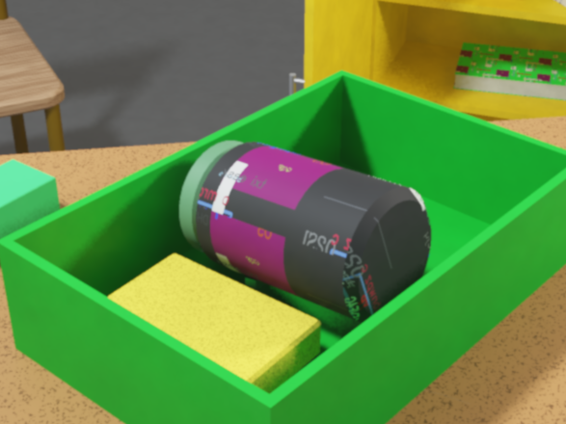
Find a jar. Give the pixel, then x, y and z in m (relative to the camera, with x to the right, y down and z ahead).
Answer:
(306, 225), at (0.013, 0.008, 0.570)

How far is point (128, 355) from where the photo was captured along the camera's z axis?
20.54 inches

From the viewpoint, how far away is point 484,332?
0.615 meters

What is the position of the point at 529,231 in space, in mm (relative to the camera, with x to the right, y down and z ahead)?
(146, 12, 613)

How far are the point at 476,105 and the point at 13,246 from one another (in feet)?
4.901

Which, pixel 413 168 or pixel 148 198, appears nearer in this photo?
pixel 148 198

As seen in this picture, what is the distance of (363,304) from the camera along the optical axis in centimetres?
56.6

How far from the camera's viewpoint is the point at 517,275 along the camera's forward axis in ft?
2.040

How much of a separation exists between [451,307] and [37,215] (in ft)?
0.982

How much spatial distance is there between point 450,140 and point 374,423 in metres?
0.240

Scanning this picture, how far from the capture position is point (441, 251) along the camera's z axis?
0.687 meters

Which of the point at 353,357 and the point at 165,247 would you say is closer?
the point at 353,357

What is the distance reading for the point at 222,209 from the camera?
0.608m

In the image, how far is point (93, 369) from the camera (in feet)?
1.817

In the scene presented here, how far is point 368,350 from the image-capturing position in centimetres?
50.9

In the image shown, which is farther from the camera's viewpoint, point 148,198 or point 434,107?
point 434,107

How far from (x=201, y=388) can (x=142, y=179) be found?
18.0 centimetres

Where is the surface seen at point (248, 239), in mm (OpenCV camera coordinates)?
(-20, 16, 597)
